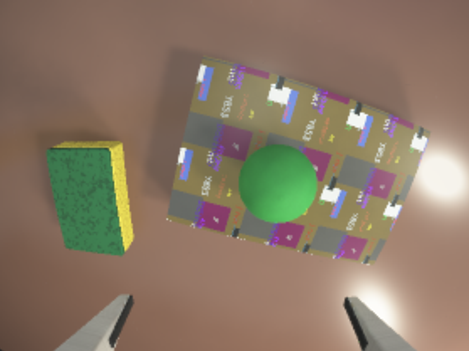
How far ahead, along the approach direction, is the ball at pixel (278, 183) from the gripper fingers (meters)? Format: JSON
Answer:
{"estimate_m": 0.090}
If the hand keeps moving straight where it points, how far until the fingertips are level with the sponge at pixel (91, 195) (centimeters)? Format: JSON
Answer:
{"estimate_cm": 14.5}
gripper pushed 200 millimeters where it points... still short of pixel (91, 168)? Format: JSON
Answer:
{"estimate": false}
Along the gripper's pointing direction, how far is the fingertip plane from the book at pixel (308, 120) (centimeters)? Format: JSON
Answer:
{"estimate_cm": 14.4}
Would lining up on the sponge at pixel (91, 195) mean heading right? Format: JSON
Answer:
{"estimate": false}
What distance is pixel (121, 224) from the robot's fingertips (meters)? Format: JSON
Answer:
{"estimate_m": 0.196}
